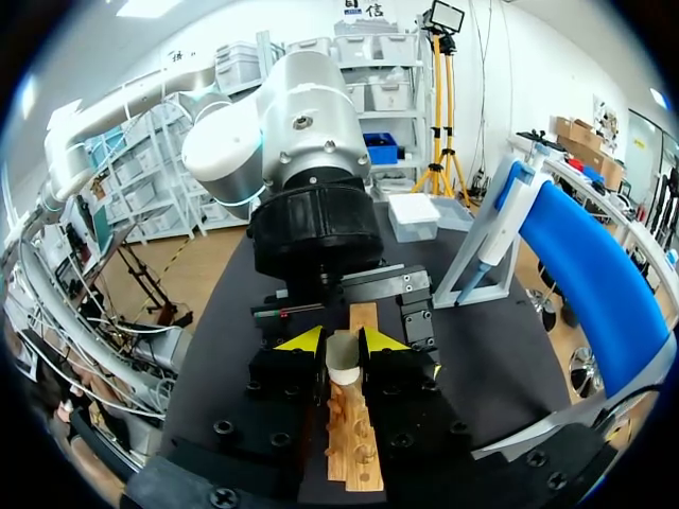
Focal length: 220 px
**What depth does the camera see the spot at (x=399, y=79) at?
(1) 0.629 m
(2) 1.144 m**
2

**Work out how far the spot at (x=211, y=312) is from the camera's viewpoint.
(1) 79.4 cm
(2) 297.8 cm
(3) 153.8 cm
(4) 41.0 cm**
4

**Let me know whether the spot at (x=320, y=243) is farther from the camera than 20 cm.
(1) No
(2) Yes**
1

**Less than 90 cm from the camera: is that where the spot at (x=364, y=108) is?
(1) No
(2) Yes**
1

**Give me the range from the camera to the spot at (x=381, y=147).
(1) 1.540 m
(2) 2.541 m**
1

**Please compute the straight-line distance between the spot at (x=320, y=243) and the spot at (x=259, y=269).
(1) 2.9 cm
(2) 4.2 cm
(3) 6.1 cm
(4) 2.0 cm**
2

